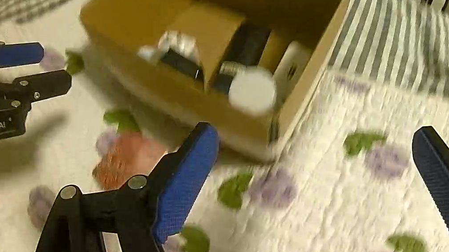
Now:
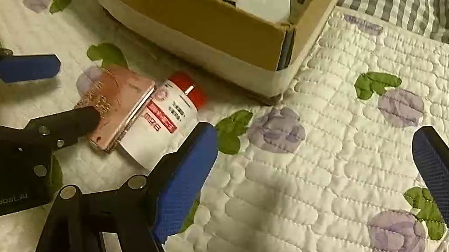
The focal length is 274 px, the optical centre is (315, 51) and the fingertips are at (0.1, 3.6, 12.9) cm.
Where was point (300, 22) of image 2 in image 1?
[284, 107]
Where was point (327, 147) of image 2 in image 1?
[317, 202]
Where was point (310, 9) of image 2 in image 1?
[296, 89]
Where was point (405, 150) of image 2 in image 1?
[388, 201]
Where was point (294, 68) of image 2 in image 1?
[287, 135]
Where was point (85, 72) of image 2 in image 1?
[103, 134]
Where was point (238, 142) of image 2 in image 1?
[240, 199]
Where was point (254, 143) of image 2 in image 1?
[253, 201]
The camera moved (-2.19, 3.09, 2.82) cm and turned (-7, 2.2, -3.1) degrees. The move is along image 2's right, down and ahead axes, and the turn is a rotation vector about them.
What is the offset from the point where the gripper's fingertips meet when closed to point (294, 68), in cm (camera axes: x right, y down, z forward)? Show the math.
Match in image 1: (287, 135)
Lens distortion: too large to triangulate
Depth ≈ 20.2 cm
Right of the camera = (x − centre x) × depth / focal length = (294 − 315) × 20.2 / 274 = -1.5 cm
Down from the camera = (y − centre y) × depth / focal length = (68 − 51) × 20.2 / 274 = 1.3 cm
Offset = (right, down, depth) − fingertips = (-1.5, 1.3, 20.2) − (0.1, 3.6, 12.9) = (-1.6, -2.3, 7.3) cm
Between the fingers? no
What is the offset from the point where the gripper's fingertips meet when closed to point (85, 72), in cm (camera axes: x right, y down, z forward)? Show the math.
Match in image 1: (103, 134)
Lens distortion: too large to triangulate
Depth ≈ 18.0 cm
Right of the camera ≈ -20.6 cm
Down from the camera ≈ 1.8 cm
Offset = (right, down, depth) − fingertips = (-20.6, 1.8, 18.0) − (0.1, 3.6, 12.9) = (-20.7, -1.8, 5.1) cm
Between the fingers? no
